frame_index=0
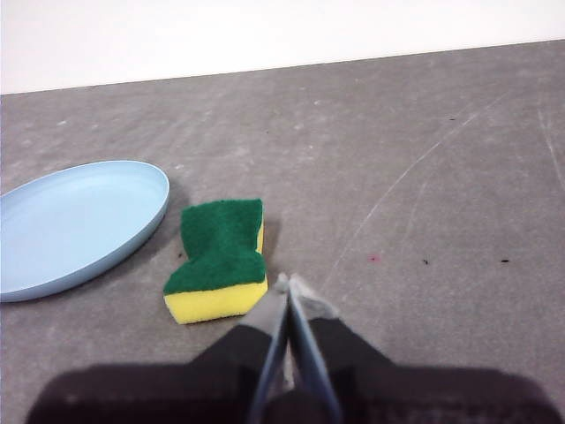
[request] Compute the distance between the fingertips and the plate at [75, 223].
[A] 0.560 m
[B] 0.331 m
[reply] B
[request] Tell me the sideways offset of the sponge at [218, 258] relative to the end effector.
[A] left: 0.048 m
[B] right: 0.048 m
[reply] A
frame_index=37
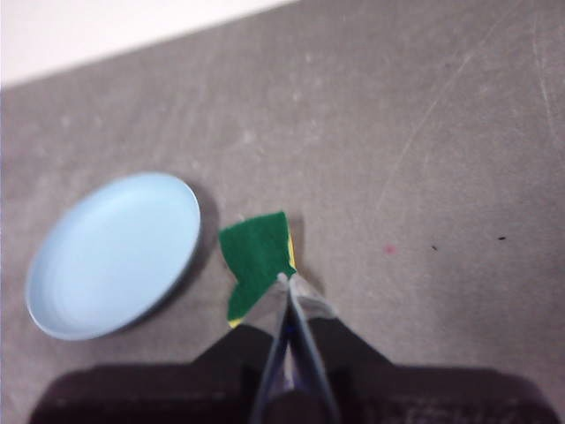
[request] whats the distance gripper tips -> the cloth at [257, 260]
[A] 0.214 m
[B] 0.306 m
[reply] A
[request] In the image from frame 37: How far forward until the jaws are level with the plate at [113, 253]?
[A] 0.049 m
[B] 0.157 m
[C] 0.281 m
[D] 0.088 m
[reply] C
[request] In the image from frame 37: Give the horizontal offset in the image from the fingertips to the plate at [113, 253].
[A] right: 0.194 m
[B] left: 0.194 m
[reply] B
